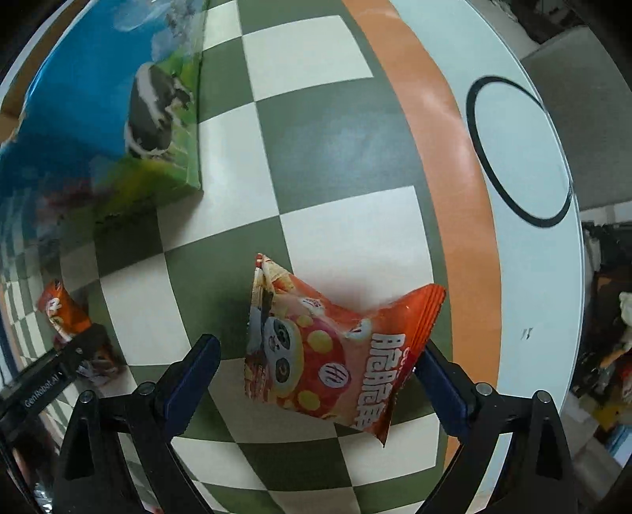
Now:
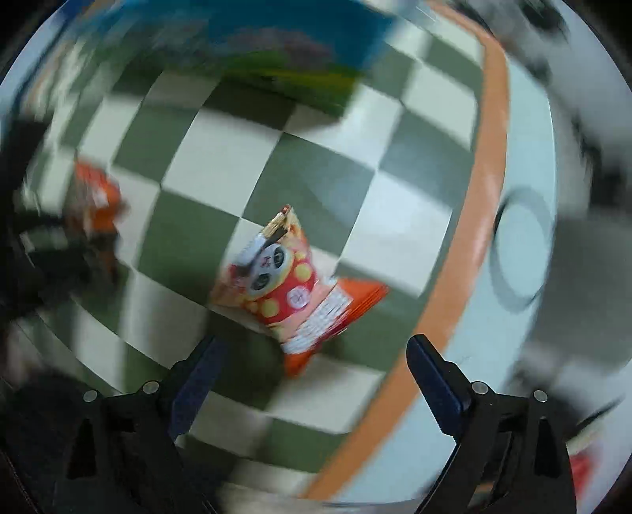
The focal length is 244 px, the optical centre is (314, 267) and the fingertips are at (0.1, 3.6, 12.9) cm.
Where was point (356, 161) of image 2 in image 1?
[249, 224]
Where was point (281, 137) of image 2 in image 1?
[166, 259]
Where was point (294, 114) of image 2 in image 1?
[159, 226]
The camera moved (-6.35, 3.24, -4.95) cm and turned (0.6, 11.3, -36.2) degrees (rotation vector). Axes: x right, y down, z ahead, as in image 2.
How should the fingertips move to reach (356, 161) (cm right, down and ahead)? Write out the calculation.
In image 1: (249, 224)
Lens distortion: small
With the camera's turn undone = (249, 224) rotated by (-0.6, -11.3, 36.2) degrees = (238, 177)
Disparity in x = 238 - 356 = -118 px
Pixels from centre = 238 - 314 = -76 px
Depth = (focal length · move right - pixels from centre · move ahead) / disparity = (244 · (-6.35) - (-76) · (-4.95)) / (-118) = (-1549.4 - 376.2) / (-118) = -1925.6 / (-118) = 16.3 cm
Right of the camera ≈ 3.0 cm
Down from the camera ≈ -7.7 cm
Offset = (right, down, depth) - fingertips = (3.0, -7.7, 16.3) - (0.1, 3.6, 12.9) = (2.9, -11.3, 3.4) cm
If I closed now, would that point be between the fingertips? no
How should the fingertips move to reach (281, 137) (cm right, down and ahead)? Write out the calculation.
In image 1: (166, 259)
Lens distortion: too large to triangulate
Depth ≈ 15.4 cm
Right of the camera ≈ -2.4 cm
Down from the camera ≈ -9.2 cm
Offset = (right, down, depth) - fingertips = (-2.4, -9.2, 15.4) - (0.1, 3.6, 12.9) = (-2.5, -12.8, 2.5) cm
If I closed now, would that point be between the fingertips? no
